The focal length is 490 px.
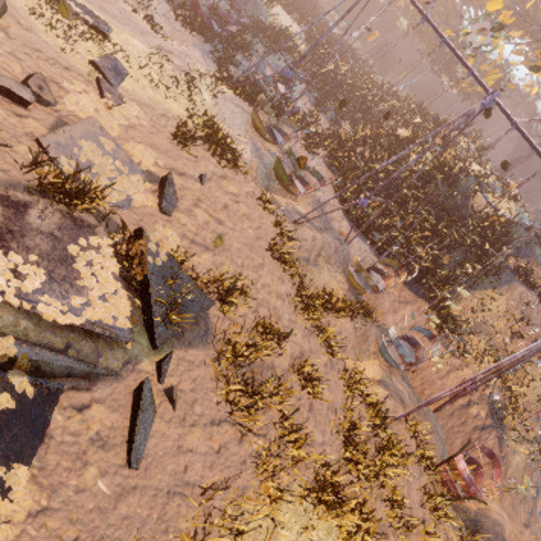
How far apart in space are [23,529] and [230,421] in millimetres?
3189

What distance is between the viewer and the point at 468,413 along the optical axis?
49.0ft

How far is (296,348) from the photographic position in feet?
32.9

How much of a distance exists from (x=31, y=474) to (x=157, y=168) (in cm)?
664

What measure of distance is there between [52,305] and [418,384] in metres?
12.0

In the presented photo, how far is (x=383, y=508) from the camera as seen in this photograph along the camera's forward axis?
889cm

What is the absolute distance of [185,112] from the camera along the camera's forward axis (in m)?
12.9

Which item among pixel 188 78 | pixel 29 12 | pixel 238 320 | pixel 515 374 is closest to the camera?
pixel 238 320

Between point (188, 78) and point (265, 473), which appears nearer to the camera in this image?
point (265, 473)

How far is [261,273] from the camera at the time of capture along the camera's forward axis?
35.5 ft

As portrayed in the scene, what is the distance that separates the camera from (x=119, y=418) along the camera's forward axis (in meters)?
6.17

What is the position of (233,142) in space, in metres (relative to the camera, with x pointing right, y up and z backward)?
(-0.94, 3.52, -13.59)

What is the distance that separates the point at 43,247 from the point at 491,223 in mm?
17693

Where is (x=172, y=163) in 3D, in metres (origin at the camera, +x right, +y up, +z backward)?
(-2.06, 2.32, -10.87)

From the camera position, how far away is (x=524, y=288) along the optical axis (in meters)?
19.0

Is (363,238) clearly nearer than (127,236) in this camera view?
No

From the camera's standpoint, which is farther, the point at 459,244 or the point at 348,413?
the point at 459,244

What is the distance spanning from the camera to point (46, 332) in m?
6.14

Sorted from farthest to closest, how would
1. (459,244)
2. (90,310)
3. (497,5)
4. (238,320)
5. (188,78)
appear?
(497,5), (459,244), (188,78), (238,320), (90,310)

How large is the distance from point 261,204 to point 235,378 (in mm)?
5837

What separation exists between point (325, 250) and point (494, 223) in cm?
885

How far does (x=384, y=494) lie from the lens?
362 inches

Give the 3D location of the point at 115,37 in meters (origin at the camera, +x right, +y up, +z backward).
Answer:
(-3.77, 5.77, -12.54)
